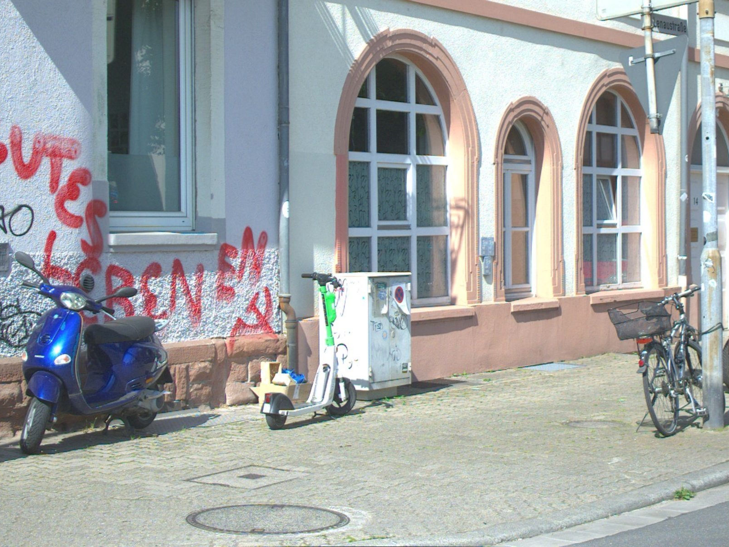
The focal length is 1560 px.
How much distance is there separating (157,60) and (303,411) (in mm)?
3408

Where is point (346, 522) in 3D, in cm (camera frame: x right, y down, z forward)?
(-10, 134, 847)

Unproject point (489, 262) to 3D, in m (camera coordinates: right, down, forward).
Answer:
(1.31, -0.11, 16.44)

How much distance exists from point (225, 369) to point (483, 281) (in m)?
4.23

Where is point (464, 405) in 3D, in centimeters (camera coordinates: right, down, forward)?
(88, 116, 1376)

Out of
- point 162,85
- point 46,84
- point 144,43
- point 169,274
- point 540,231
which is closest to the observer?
point 46,84

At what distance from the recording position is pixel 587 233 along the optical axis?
60.0 ft

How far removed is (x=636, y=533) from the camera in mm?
8504

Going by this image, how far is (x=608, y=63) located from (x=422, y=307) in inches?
229

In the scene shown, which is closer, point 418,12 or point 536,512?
point 536,512

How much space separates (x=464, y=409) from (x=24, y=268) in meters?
4.18

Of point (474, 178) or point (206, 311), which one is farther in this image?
point (474, 178)

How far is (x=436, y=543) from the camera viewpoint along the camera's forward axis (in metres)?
7.91

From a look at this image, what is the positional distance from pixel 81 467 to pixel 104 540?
2.20m

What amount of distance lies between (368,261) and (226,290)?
2400mm

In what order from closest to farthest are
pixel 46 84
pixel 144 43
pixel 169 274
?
pixel 46 84 → pixel 169 274 → pixel 144 43

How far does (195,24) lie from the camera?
42.7 feet

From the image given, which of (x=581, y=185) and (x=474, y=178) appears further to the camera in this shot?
(x=581, y=185)

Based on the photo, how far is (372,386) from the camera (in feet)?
44.7

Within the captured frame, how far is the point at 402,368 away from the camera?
13876mm

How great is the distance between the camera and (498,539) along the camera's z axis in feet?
26.6

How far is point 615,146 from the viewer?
20335mm

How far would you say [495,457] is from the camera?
35.2 ft
